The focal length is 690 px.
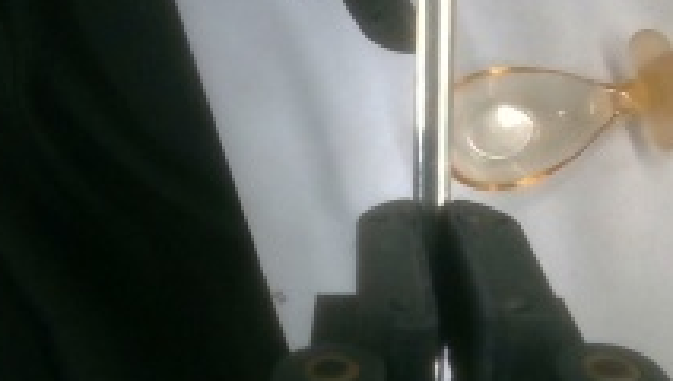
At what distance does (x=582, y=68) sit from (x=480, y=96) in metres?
0.025

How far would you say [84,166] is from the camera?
0.217m

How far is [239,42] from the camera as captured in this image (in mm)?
174

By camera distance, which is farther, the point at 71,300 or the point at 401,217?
the point at 71,300

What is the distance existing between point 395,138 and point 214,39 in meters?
0.052

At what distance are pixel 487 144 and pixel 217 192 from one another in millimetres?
69

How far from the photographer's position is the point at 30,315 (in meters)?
0.209

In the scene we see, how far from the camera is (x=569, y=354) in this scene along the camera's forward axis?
0.068 m

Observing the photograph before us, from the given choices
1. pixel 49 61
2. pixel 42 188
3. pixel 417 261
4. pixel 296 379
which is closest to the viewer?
pixel 296 379

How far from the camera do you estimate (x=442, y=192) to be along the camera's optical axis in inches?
3.69

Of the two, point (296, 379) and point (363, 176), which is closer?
point (296, 379)

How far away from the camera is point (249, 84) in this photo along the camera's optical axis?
0.567ft

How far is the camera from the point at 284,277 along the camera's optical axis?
0.167m

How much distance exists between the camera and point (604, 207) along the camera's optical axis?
0.527 ft

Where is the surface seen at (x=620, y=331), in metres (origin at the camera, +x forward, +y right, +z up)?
(0.158, 0.067, -0.033)

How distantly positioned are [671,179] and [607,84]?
1.07 inches

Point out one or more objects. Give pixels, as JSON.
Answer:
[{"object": "thin shiny metal rod", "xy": [430, 20]}]

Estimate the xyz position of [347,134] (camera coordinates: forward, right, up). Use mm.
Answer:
(169, 3, 13)
